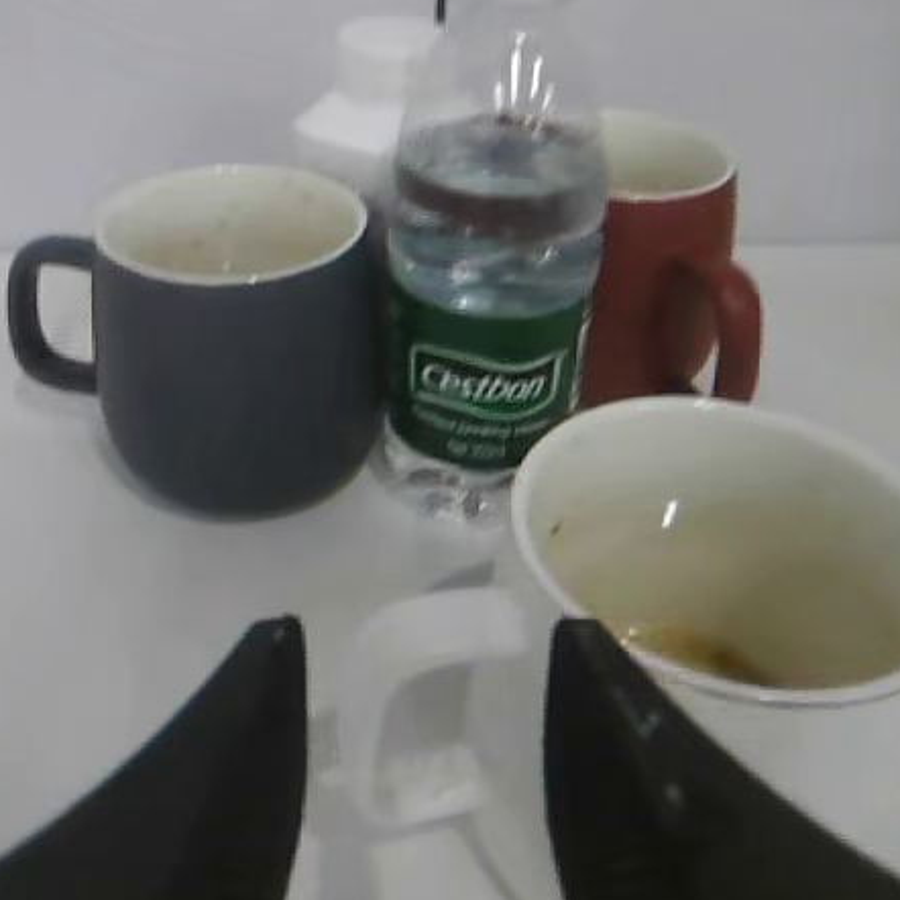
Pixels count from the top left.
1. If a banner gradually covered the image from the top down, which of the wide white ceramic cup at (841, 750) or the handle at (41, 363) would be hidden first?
the handle
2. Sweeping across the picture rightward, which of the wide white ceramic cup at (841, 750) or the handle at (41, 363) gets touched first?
the handle
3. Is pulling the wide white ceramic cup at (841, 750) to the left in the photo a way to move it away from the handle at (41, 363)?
no
